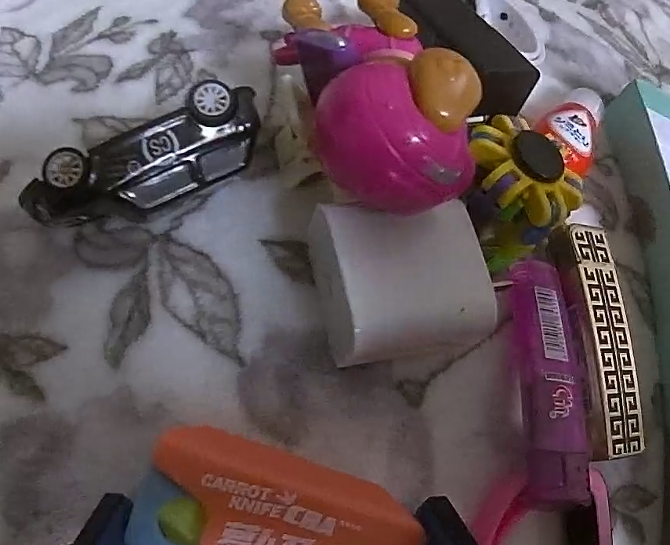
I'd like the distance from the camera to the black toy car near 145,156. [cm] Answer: approximately 11.9 cm
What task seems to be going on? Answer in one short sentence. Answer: A gripper seems to be picking up or placing small items on a floral cloth.
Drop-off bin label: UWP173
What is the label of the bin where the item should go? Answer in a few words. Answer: UWP173
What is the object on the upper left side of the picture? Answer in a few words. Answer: A black toy car
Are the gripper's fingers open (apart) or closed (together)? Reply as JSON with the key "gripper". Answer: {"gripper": "open"}
